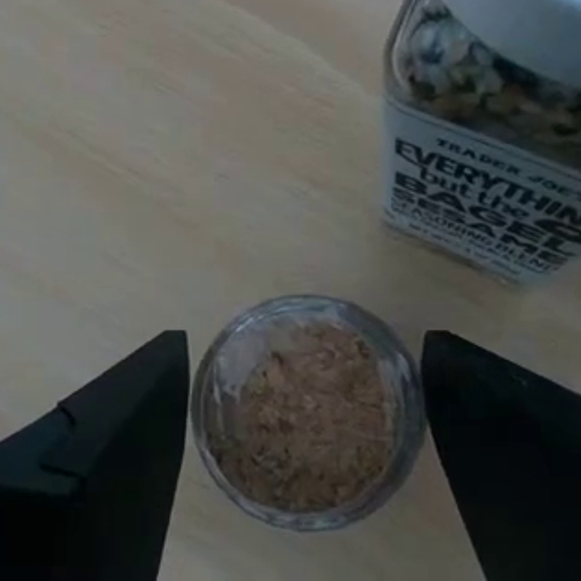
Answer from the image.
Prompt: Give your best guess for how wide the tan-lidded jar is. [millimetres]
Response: 37

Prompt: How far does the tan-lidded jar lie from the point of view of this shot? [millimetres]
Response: 93

